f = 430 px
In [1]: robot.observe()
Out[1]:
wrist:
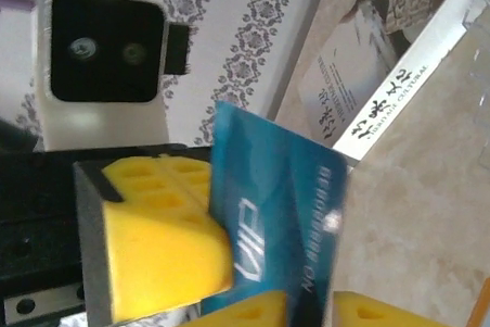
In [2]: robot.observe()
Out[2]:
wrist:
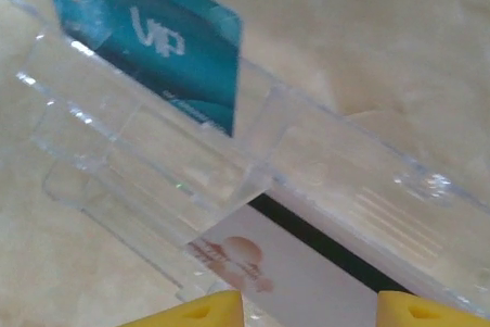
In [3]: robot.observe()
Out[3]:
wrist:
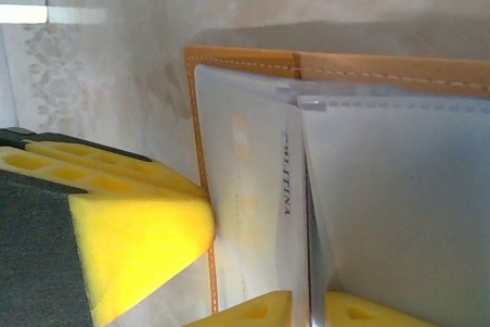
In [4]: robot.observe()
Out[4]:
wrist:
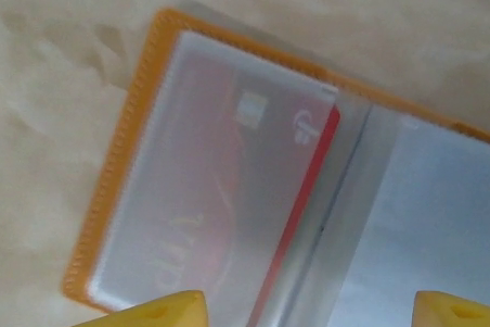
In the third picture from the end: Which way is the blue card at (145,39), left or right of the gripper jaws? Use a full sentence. To reach the blue card at (145,39), the hand has to go left.
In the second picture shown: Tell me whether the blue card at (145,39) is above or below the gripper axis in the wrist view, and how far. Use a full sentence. To bring the jaws onto the blue card at (145,39) vertically in the wrist view, the gripper should travel 1.8 in up.
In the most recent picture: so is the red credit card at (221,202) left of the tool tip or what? Yes
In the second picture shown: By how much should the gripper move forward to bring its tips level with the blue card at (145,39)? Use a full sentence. In the gripper's forward direction, the gap from the tips to the blue card at (145,39) measures 2.9 in.
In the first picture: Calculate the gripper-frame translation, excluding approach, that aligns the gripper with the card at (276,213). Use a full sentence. The lateral and vertical move bringing the gripper in line with the card at (276,213) is 0.3 in to the left and 0.7 in up.
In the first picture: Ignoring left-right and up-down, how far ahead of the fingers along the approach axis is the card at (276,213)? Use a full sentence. The remaining forward travel before the fingers are even with the card at (276,213) is 0.5 in.
